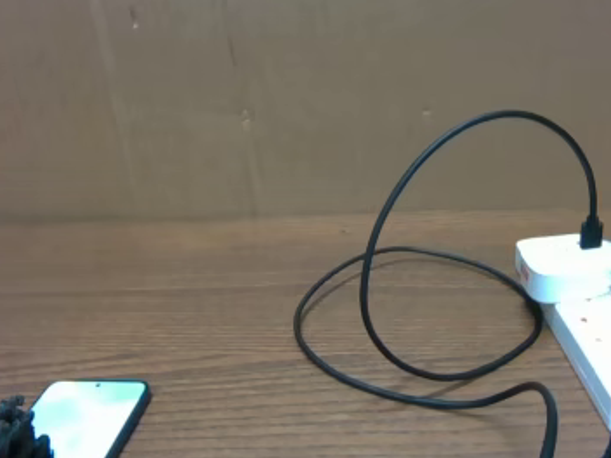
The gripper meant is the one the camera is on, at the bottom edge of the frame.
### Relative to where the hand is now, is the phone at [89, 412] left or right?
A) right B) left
B)

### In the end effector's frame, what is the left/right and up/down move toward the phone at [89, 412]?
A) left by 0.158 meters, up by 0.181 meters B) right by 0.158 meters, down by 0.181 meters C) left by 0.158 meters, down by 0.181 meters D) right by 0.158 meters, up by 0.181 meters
C)

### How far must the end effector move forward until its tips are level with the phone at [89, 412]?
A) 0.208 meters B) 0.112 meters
A)

